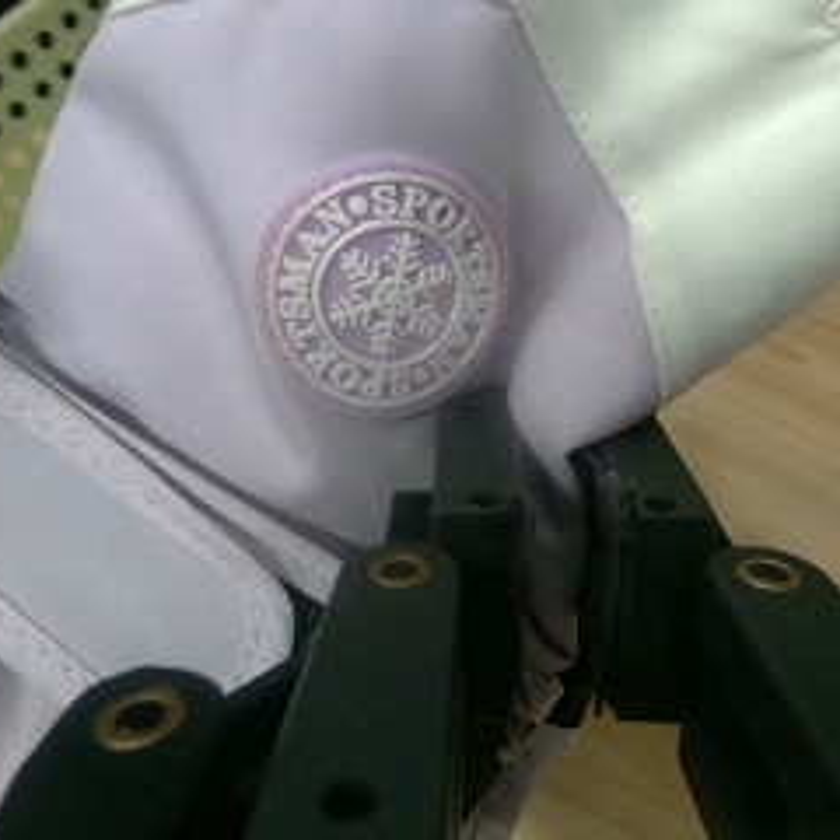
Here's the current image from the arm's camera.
> Ignore everything else; how wide is the round snowflake badge at x=383, y=292? Reply in plain English.
Measured across, the round snowflake badge at x=383, y=292 comes to 0.028 meters.
> Tell me the distance between the camera and the round snowflake badge at x=383, y=292. Reply in plain English.
The distance between the lens and the round snowflake badge at x=383, y=292 is 0.091 meters.
